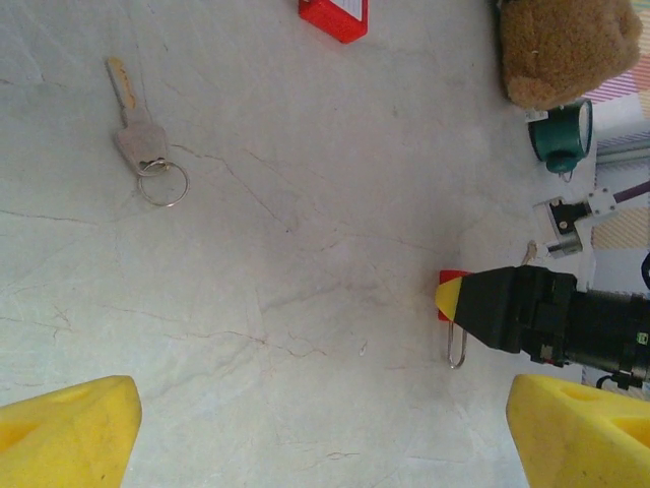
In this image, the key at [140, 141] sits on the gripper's left.
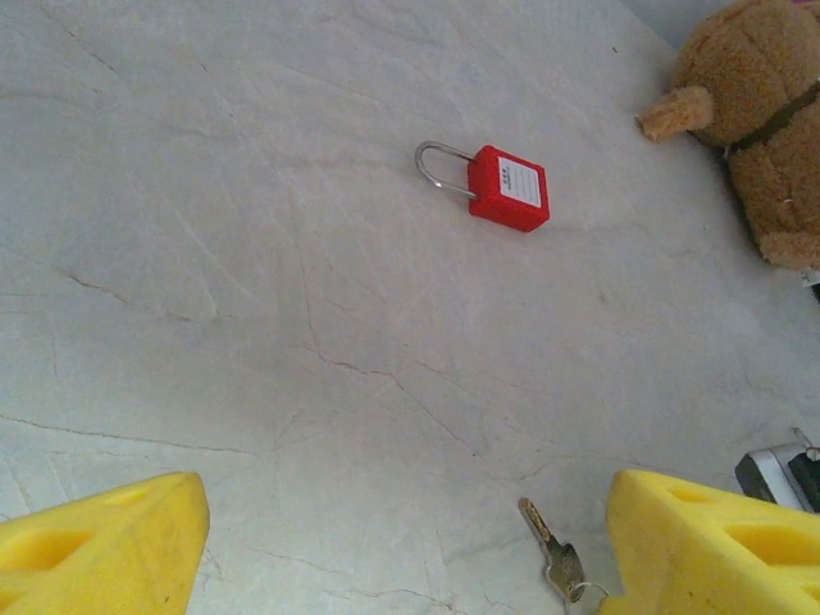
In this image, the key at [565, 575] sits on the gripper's right.
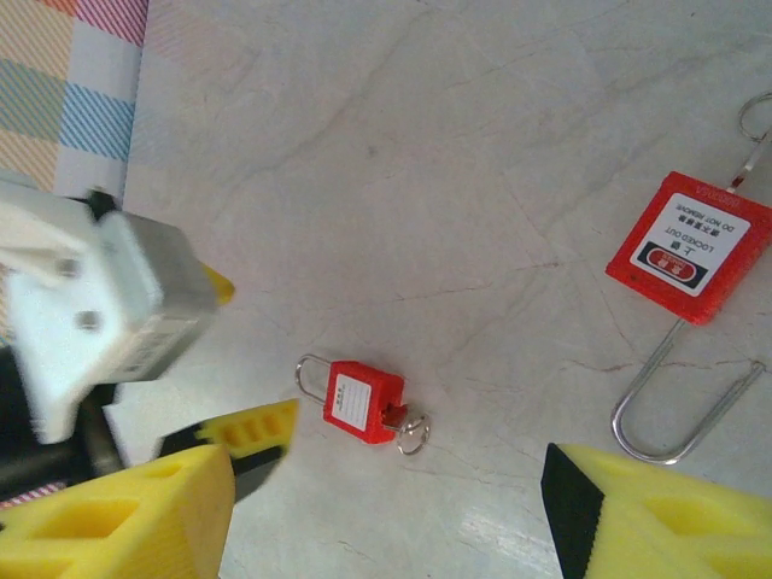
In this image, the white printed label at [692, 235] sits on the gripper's right.
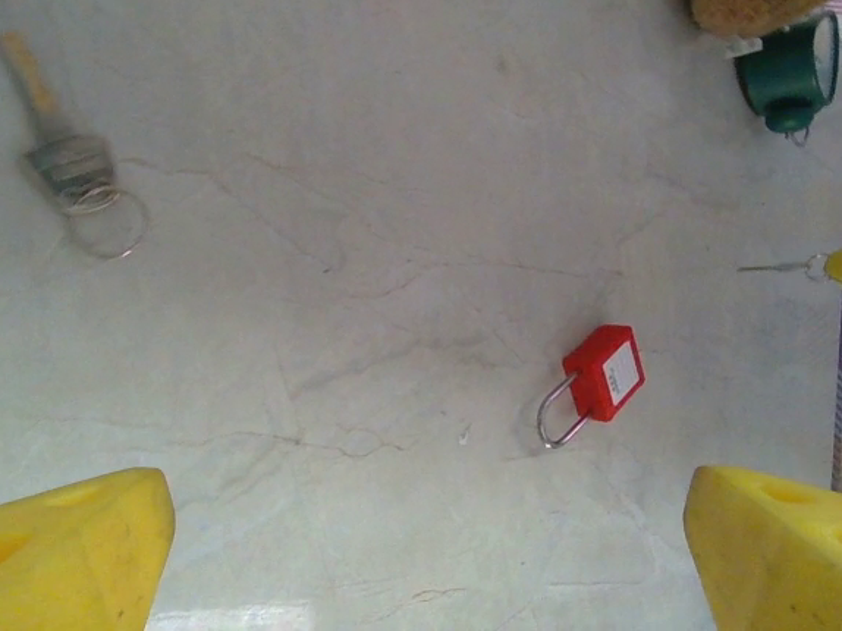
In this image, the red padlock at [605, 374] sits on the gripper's right.
